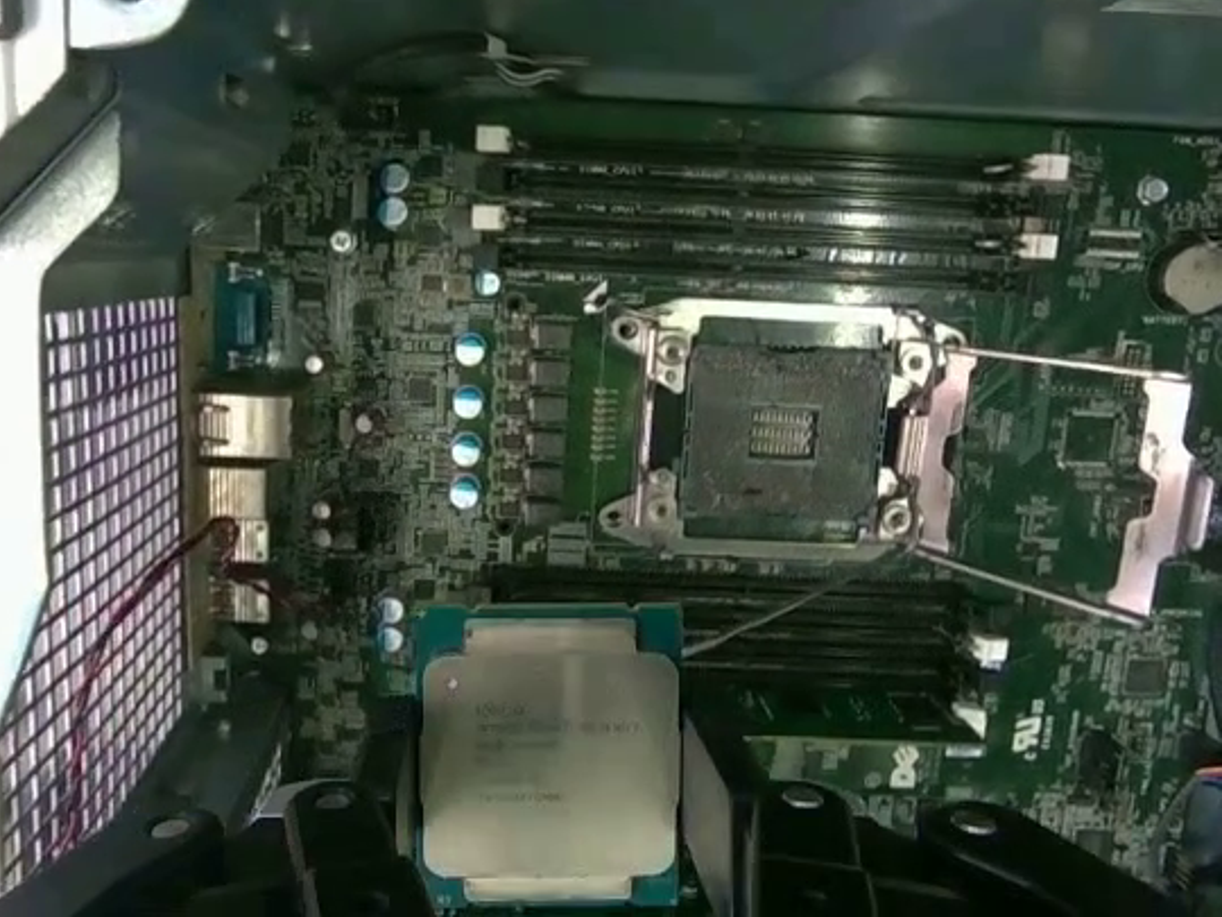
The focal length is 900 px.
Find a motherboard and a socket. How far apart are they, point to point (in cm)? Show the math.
Motherboard: at (433, 284), depth ≈ 25.7 cm
Socket: at (781, 429), depth ≈ 26.2 cm
Difference across the image ≈ 11.0 cm
Depth difference = 26.2 - 25.7 = 0.5 cm
Total distance = √(difference across the image² + depth difference²) = √(11.0² + 0.5²) = 11.0 cm
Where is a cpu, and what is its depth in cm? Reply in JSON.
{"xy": [548, 748], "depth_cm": 14.9}
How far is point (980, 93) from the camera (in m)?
0.23
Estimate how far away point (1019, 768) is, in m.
0.28
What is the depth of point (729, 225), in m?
0.25
